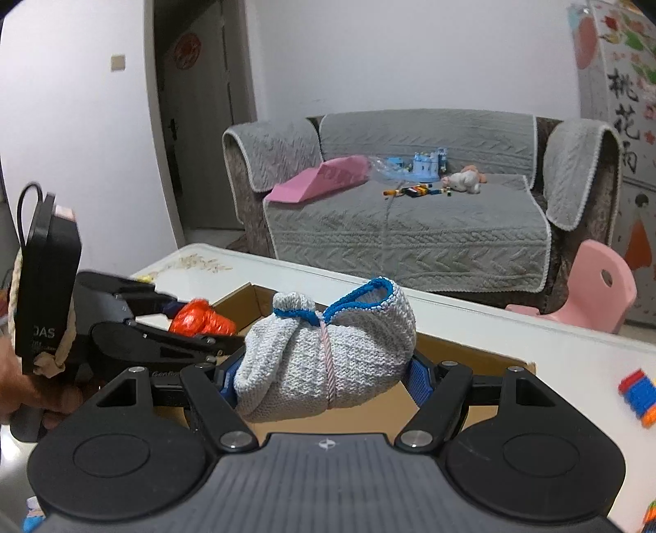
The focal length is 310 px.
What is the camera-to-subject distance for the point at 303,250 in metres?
1.286

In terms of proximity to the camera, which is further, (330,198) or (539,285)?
(330,198)

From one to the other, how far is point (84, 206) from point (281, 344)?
152.4 cm

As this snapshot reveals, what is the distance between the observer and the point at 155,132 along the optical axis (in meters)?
1.295

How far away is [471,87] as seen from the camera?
1173 millimetres

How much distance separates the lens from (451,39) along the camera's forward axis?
3.582ft

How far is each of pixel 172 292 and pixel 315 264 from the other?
0.848 m

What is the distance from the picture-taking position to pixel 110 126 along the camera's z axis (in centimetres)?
106.4

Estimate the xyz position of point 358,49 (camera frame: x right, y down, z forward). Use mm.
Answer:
(184, -1296, 1360)

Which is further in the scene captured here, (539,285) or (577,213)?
(539,285)

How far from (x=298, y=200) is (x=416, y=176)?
525 millimetres

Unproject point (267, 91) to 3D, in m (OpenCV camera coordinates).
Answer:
(-0.397, -1.275, 1.767)

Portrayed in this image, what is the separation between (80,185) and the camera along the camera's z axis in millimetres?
1020

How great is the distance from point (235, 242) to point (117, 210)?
93.4cm

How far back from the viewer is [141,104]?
1168 mm

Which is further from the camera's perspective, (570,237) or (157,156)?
(157,156)

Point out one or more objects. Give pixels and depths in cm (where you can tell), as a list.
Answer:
- red bag [201,322]: 23.5 cm
- blue cuff [309,316]: 11.1 cm
- coloured toy block [637,396]

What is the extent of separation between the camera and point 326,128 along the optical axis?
1.588 m
